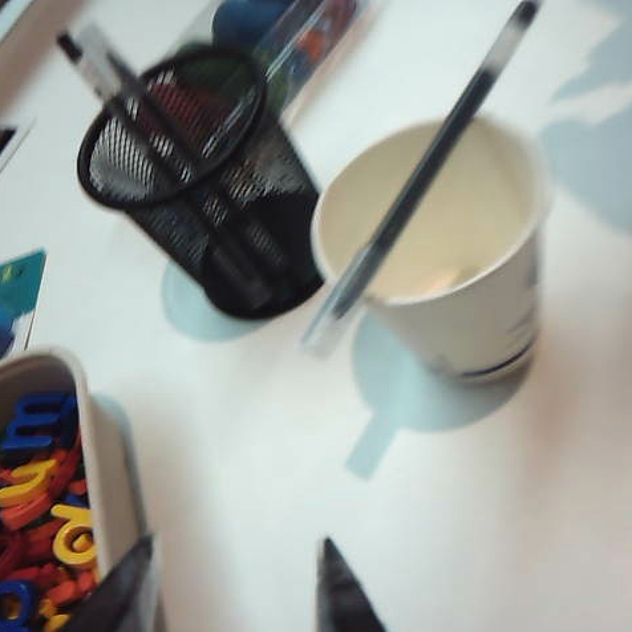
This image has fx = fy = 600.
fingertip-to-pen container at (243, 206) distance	17.6 cm
